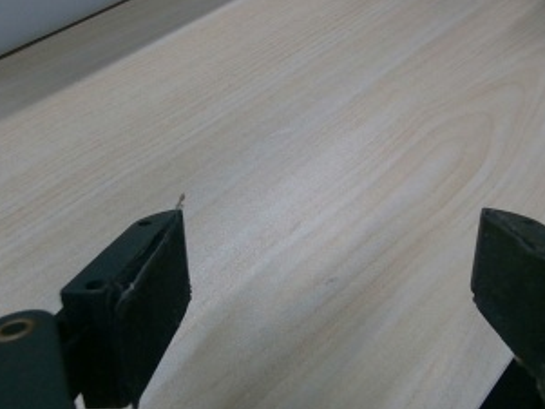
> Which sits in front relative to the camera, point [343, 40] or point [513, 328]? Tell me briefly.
It's point [513, 328].
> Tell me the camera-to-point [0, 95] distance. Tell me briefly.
The depth is 167 millimeters.
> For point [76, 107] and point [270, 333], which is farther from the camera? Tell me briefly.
Point [76, 107] is deeper.
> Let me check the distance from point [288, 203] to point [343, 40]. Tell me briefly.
approx 97 millimeters
